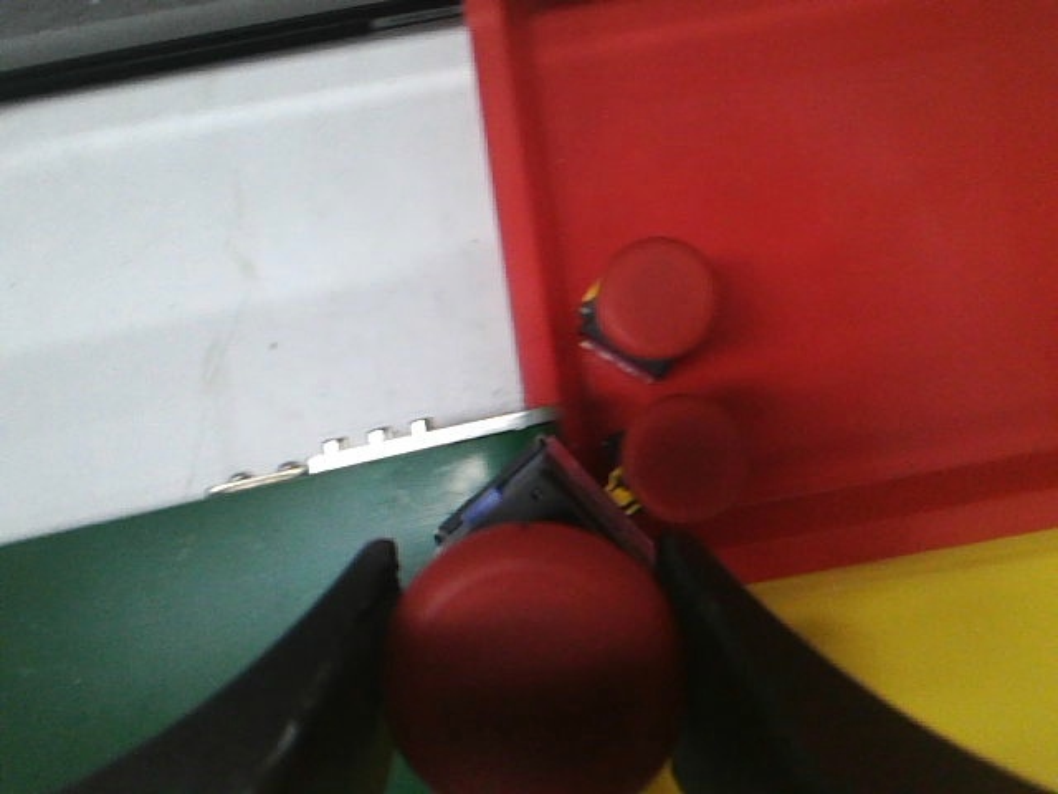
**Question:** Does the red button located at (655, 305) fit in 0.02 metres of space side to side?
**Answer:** no

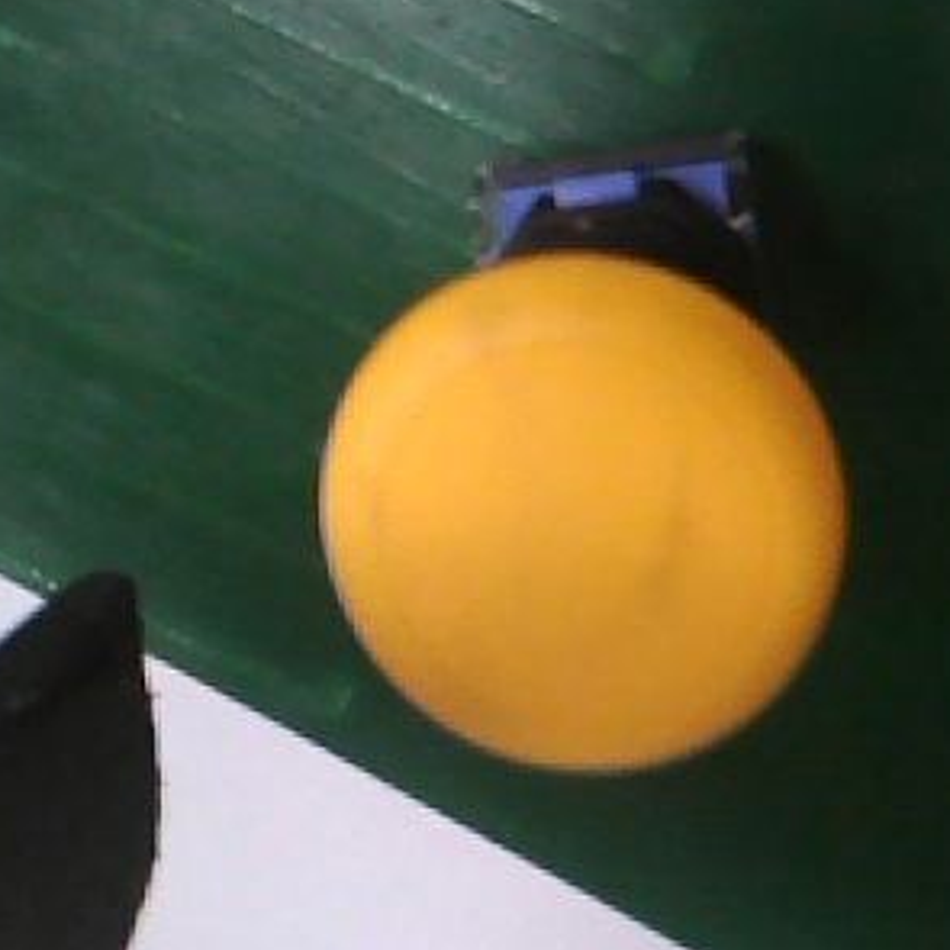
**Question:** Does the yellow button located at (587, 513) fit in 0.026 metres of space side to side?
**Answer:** no

